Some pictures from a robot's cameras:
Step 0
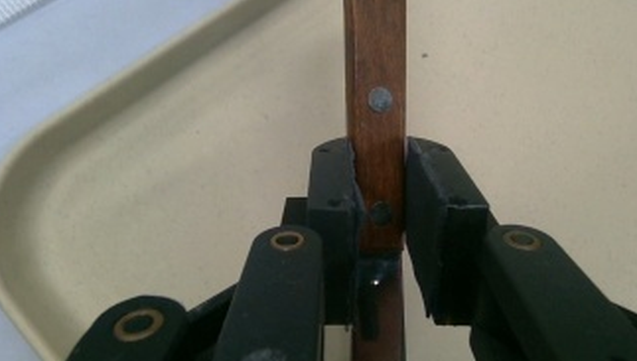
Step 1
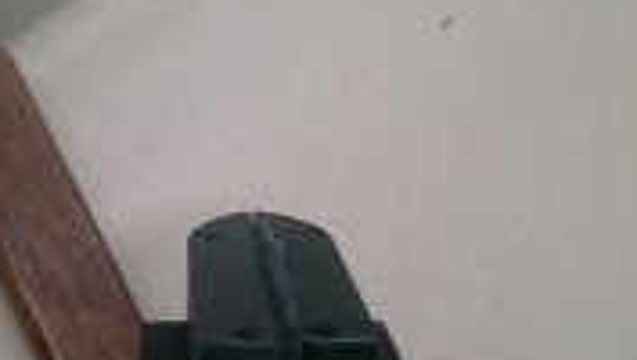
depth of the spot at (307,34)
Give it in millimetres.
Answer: 146 mm
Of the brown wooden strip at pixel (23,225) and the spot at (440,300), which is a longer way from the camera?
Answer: The spot at (440,300)
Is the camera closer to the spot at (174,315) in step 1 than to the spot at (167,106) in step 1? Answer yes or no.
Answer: Yes
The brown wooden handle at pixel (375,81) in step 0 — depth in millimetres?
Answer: 91 mm
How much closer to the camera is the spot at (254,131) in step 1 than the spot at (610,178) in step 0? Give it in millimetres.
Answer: 22 mm
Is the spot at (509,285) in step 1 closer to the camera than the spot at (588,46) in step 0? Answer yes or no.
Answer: Yes
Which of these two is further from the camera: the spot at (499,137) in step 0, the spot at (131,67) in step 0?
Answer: The spot at (499,137) in step 0
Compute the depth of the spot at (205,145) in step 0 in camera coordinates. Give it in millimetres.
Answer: 139 mm
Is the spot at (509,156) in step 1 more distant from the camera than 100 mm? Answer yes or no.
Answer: Yes
